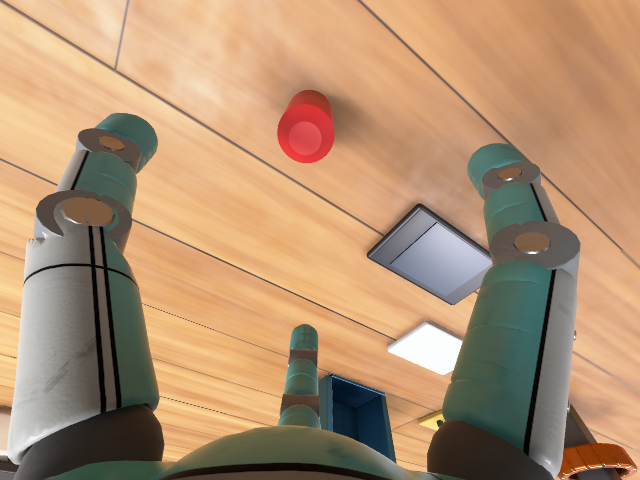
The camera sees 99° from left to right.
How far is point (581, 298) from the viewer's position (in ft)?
1.10

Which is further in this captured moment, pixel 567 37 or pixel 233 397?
pixel 233 397

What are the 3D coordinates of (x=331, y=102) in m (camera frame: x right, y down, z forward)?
(0.009, -0.106, 0.210)

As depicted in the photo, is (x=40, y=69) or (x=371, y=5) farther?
(x=40, y=69)

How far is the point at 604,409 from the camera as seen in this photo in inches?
20.43

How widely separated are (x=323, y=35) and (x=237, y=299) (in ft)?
0.95

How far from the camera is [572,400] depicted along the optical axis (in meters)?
0.50

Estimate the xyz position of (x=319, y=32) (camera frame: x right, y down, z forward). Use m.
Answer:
(0.000, -0.140, 0.184)

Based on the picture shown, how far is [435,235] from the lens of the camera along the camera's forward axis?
270mm

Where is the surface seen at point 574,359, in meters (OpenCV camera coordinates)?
(0.390, 0.183, 0.418)

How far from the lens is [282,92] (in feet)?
0.68

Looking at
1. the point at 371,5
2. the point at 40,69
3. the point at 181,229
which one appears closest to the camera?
the point at 371,5

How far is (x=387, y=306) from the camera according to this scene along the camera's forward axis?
1.152ft

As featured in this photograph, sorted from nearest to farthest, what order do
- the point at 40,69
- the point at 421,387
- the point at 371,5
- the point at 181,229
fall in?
1. the point at 371,5
2. the point at 40,69
3. the point at 181,229
4. the point at 421,387

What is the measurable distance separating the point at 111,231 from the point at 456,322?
1.312 ft

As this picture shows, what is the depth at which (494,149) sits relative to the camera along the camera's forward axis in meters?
0.10

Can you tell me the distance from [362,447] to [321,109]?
0.544 ft

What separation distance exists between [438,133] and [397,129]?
3.4 centimetres

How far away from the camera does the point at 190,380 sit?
1.564 feet

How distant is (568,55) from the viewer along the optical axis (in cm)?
19.0

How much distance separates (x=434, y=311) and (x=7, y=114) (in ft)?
1.53

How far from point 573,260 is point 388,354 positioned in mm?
400

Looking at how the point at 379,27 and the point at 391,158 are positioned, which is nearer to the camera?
the point at 379,27
